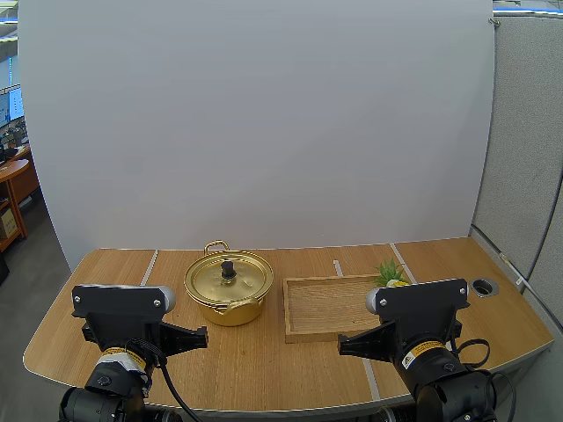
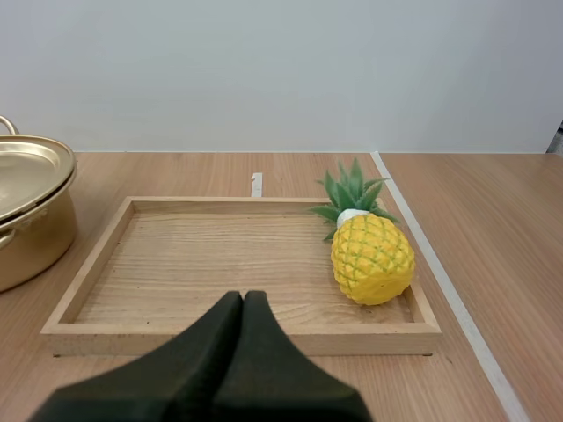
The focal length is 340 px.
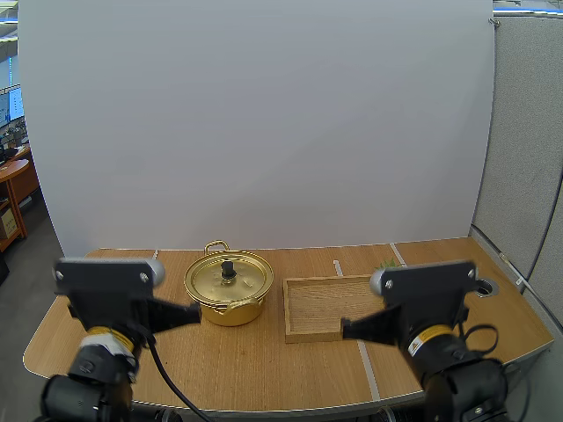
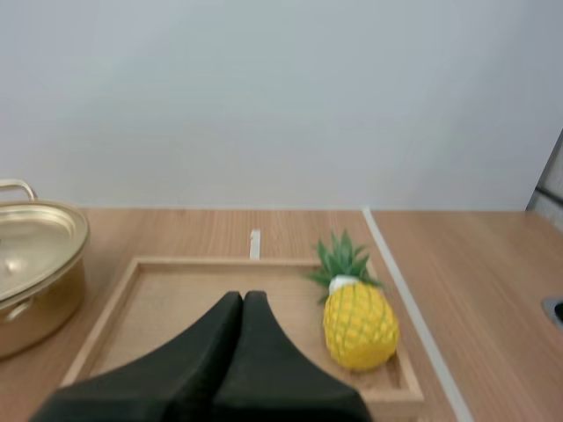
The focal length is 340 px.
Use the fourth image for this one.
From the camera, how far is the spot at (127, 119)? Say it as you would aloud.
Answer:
Forty-four centimetres.
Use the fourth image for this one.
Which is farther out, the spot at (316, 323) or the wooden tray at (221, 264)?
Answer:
The wooden tray at (221, 264).
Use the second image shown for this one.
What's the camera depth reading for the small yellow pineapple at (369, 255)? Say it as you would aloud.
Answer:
Twenty-three centimetres.
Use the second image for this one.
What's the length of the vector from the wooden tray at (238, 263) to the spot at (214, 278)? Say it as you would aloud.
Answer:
Three centimetres.
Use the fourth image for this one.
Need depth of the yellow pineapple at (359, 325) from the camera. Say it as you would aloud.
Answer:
Twenty-five centimetres.
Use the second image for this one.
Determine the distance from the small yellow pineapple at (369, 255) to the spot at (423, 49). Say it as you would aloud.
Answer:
Thirty-one centimetres.
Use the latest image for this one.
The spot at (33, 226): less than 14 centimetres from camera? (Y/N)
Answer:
N.
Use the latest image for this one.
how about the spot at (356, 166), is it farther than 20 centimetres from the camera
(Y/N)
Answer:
Y.
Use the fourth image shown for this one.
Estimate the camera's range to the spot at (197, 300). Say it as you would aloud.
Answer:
Thirty-four centimetres.
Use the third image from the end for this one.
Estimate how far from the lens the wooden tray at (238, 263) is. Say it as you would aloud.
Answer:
Twenty-nine centimetres.
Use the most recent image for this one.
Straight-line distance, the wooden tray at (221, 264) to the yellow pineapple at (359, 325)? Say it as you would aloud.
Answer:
Seventeen centimetres.
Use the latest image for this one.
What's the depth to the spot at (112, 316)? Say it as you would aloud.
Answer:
Thirty centimetres.
